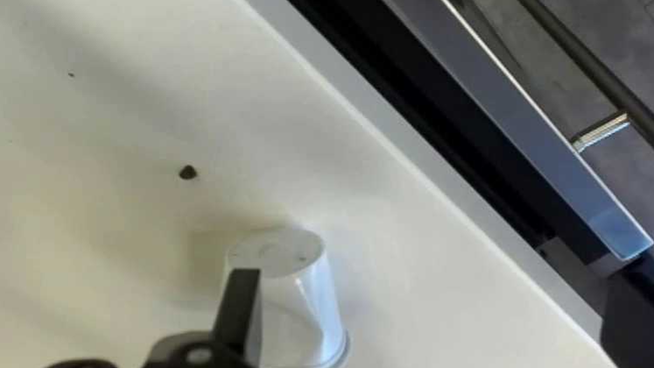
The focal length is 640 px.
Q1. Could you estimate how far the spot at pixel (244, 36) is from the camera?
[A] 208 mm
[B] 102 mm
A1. A

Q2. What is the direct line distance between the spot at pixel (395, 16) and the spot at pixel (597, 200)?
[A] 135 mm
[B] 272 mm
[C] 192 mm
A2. A

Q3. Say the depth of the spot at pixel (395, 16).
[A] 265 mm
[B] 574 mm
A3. A

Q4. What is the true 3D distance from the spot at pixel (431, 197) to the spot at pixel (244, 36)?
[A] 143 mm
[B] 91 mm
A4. B

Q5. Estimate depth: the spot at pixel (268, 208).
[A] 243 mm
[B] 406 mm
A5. A

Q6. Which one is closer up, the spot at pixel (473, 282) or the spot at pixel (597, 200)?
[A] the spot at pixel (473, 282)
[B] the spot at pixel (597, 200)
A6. A

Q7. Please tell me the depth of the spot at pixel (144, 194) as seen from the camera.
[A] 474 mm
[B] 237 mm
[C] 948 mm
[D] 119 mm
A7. B

